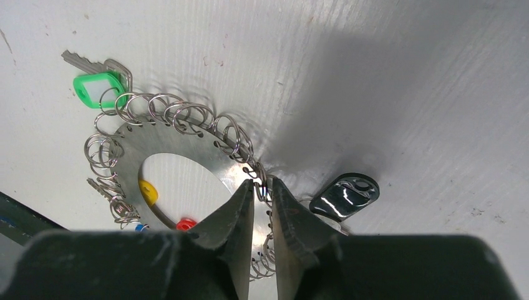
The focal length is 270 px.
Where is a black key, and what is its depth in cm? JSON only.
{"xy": [345, 195], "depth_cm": 14.3}
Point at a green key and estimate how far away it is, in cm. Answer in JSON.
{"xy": [97, 87], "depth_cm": 17.0}
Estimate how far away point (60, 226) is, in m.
0.336
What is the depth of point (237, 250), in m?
0.072
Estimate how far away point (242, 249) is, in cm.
8.5
